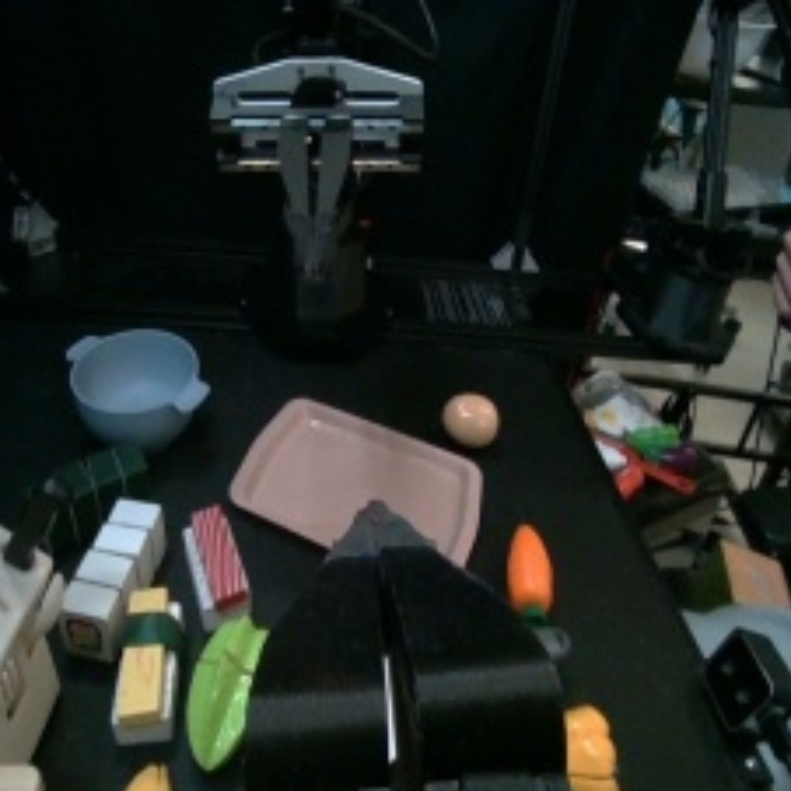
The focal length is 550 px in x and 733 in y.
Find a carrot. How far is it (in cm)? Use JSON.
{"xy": [526, 568], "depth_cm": 42.3}
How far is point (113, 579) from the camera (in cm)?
36.8
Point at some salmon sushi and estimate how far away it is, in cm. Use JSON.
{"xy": [215, 561], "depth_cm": 40.2}
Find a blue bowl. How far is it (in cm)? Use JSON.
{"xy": [131, 379], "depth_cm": 53.8}
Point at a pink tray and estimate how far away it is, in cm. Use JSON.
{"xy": [351, 474], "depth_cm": 51.2}
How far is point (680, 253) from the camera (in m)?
0.730
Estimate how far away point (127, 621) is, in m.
0.366
